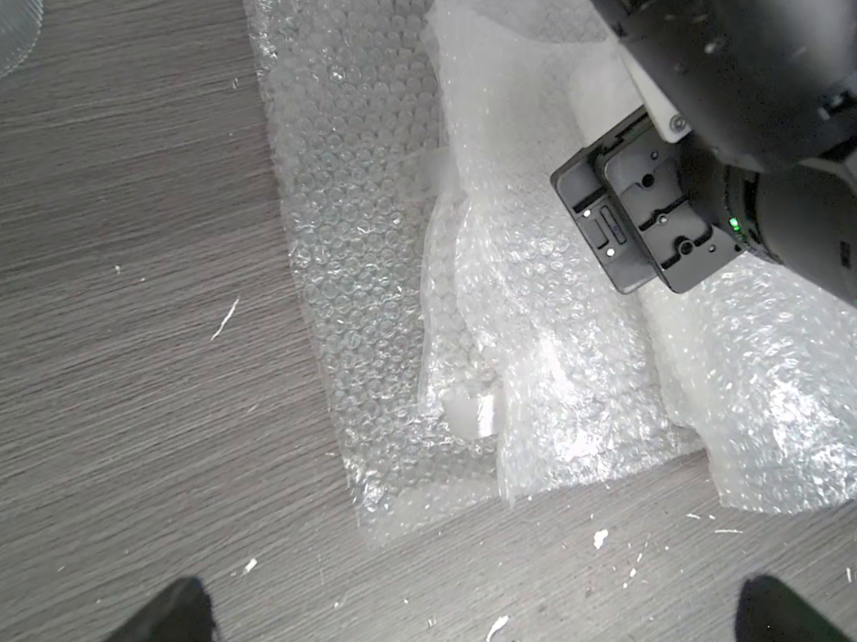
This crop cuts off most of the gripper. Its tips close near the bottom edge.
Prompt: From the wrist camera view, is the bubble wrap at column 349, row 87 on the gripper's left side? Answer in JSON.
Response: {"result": true}

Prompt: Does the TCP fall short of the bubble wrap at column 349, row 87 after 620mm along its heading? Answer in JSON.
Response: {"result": false}

